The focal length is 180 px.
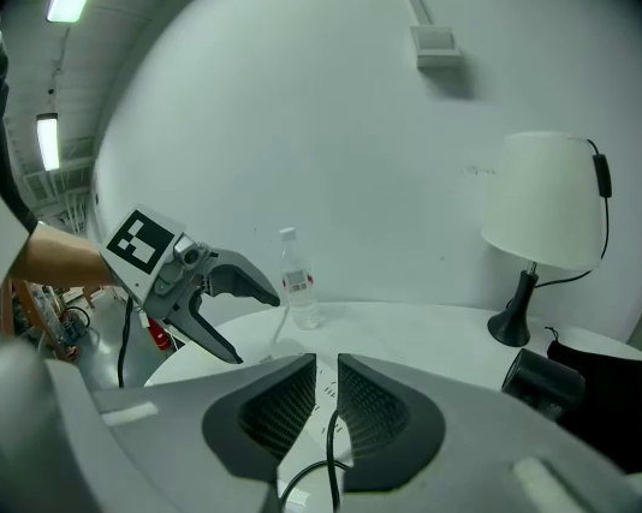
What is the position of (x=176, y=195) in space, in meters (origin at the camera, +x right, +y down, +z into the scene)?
(-0.601, -0.260, 0.630)

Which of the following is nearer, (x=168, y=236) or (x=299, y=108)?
(x=168, y=236)

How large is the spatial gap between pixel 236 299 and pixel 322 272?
400mm

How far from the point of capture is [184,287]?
17.0 cm

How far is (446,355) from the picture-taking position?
25.5 cm

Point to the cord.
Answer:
(330,443)

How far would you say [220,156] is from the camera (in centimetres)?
48.3

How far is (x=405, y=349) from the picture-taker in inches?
11.53

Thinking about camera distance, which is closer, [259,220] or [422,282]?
[422,282]

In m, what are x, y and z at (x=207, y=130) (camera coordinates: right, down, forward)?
(-0.364, -0.407, 0.469)

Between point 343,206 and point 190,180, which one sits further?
point 190,180

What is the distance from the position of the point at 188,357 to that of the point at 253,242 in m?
0.360

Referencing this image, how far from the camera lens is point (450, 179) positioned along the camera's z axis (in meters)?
0.299

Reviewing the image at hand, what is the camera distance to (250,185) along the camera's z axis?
0.477 m

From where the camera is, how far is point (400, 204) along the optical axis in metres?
0.355

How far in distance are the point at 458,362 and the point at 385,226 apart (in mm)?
301

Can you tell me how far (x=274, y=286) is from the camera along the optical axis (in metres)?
0.569

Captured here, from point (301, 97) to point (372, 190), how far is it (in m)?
0.275
